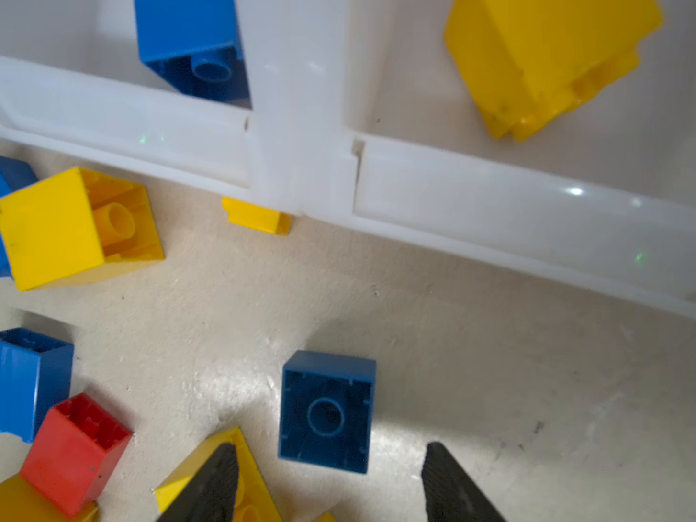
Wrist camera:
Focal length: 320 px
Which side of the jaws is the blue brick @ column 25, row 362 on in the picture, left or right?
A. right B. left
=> B. left
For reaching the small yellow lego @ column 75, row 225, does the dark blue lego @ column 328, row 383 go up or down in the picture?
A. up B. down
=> A. up
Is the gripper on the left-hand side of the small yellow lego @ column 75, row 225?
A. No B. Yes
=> A. No
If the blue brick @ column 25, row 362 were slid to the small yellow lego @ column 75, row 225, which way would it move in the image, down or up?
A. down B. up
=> B. up
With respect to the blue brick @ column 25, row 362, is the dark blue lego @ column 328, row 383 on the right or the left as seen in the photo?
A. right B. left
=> A. right
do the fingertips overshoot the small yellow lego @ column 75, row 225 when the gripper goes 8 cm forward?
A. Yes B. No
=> A. Yes
